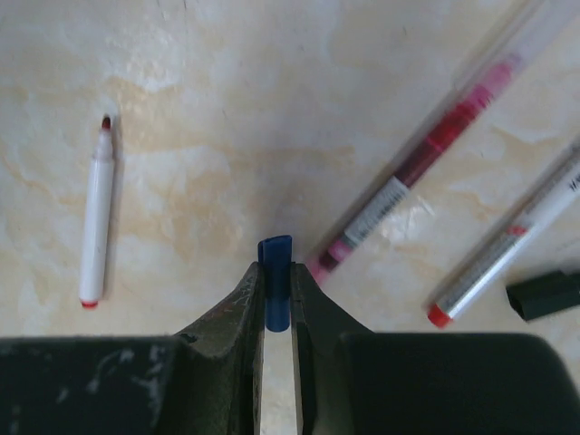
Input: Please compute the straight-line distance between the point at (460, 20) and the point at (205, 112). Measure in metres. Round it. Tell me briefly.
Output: Close to 0.10 meters.
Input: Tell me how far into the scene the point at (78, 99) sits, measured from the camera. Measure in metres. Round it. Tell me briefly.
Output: The depth is 0.14 meters.
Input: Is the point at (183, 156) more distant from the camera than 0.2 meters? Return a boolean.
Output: false
